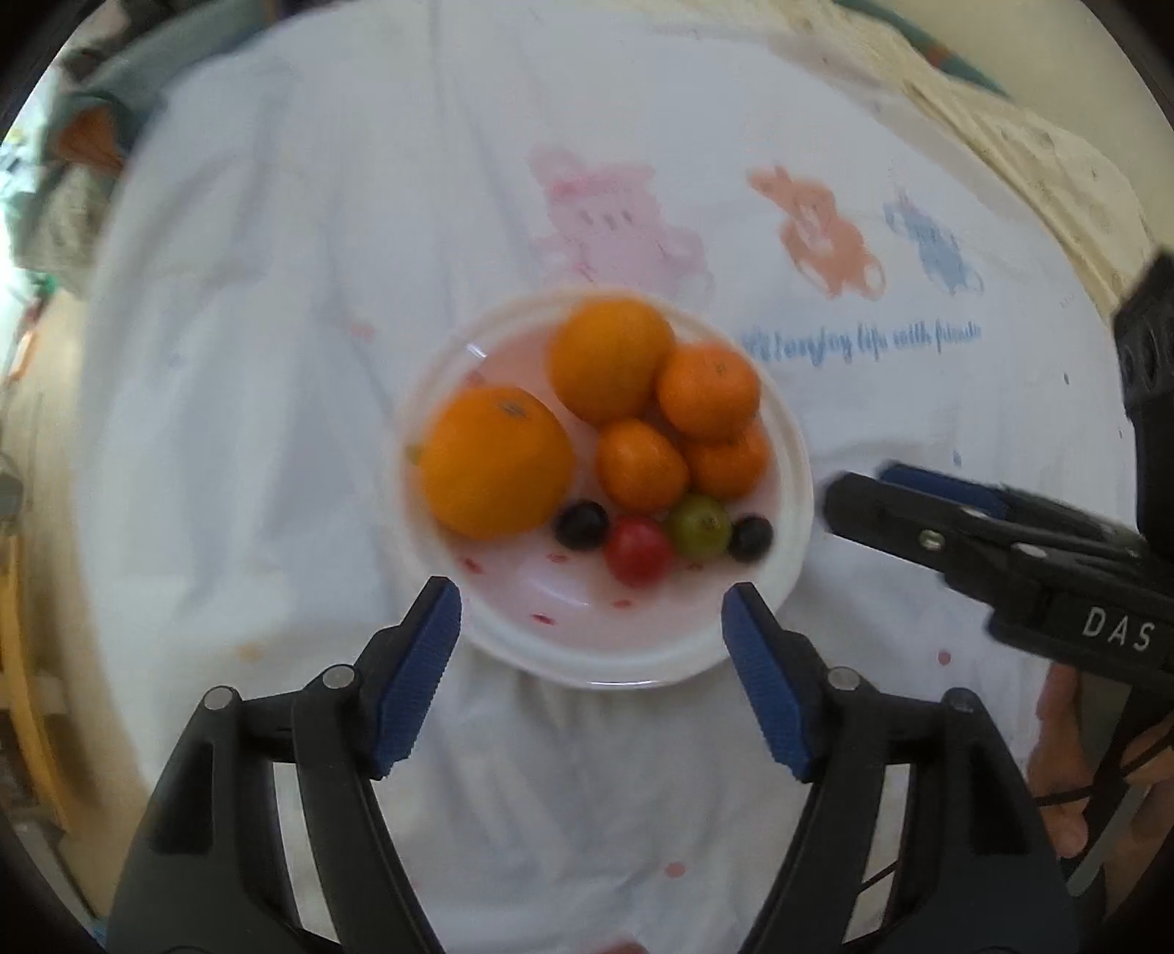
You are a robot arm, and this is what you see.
How broad is the red tomato?
Options: 6.3 centimeters | 2.9 centimeters
=> 2.9 centimeters
